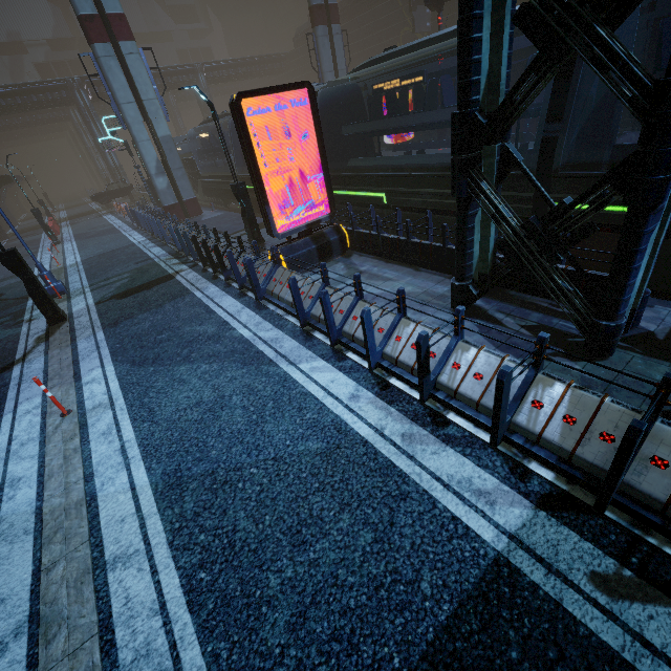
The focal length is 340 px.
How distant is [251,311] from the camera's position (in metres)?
9.20

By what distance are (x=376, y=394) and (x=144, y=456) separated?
3.97 metres

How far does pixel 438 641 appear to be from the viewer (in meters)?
3.00

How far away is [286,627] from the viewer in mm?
3289

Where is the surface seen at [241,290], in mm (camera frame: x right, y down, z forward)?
(-2930, -1391, 10477)

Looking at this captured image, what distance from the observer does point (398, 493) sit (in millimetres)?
4195

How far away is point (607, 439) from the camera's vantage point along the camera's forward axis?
3.73m

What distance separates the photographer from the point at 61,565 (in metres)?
4.21

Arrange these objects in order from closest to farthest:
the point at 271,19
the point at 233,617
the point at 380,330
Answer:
1. the point at 233,617
2. the point at 380,330
3. the point at 271,19

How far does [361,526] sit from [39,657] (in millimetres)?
3545

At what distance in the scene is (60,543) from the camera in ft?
14.6

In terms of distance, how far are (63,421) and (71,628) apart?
13.8 ft

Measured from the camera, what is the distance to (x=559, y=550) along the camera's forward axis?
3393 mm

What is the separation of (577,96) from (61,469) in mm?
11303

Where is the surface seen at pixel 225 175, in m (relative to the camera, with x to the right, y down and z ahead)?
(-6.60, -9.63, 20.20)

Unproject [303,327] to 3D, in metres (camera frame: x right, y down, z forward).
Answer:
(-0.75, -0.19, 7.89)

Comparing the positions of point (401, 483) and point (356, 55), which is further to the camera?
point (356, 55)

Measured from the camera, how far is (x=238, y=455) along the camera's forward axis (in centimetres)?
516

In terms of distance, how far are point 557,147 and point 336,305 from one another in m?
5.43

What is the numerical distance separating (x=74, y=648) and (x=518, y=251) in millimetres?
7851

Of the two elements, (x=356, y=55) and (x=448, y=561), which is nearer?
(x=448, y=561)

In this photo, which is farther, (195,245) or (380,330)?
(195,245)

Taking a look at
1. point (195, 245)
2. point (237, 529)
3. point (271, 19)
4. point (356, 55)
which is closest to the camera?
point (237, 529)
